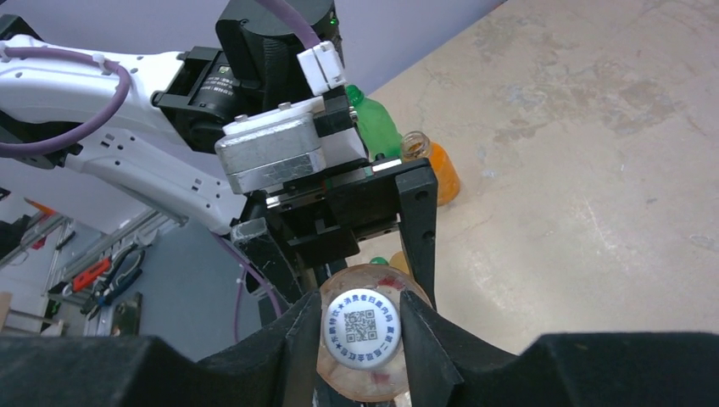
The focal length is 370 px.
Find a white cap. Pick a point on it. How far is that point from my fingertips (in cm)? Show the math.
Where the fingertips would meet: at (360, 298), depth ≈ 14.6 cm
White cap: at (363, 330), depth ≈ 12.8 cm
Ahead = object depth − fingertip depth = 12.8 − 14.6 = -1.8 cm
Right of the fingertips ≈ 0.1 cm
Down from the fingertips ≈ 0.6 cm
Total distance = √(ahead² + right² + down²) = √((-1.8)² + 0.1² + 0.6²) = 1.9 cm
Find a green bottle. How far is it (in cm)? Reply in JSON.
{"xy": [381, 135], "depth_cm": 55.8}
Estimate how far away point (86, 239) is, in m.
1.116
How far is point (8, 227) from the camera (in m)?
1.337
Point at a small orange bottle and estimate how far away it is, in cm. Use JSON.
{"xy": [418, 147], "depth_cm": 46.5}
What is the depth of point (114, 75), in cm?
29.5
